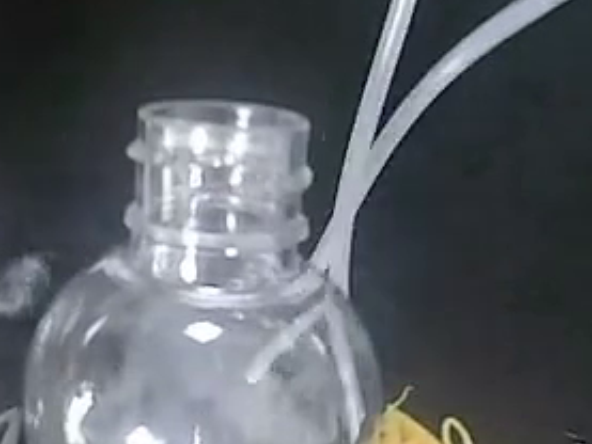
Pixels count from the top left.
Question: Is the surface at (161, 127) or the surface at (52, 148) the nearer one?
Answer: The surface at (161, 127).

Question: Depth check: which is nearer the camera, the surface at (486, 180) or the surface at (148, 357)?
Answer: The surface at (148, 357).

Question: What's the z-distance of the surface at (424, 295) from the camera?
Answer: 6.6 inches.

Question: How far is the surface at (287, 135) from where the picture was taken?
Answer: 4.4 inches.

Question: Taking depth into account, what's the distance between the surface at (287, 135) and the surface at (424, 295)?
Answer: 2.5 inches.

